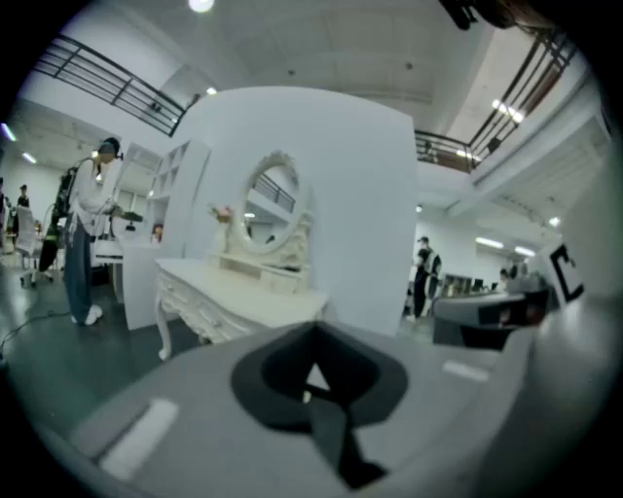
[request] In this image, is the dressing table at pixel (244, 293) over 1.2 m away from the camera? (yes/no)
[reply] No.
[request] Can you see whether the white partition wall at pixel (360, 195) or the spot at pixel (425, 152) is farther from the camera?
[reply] spot at pixel (425, 152)
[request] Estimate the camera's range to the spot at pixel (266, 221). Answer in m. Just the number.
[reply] 0.975
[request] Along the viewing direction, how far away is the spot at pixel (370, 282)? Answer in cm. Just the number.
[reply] 73.4
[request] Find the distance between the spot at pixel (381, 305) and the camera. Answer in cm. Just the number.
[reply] 71.0
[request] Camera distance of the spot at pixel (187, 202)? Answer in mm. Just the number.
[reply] 1184
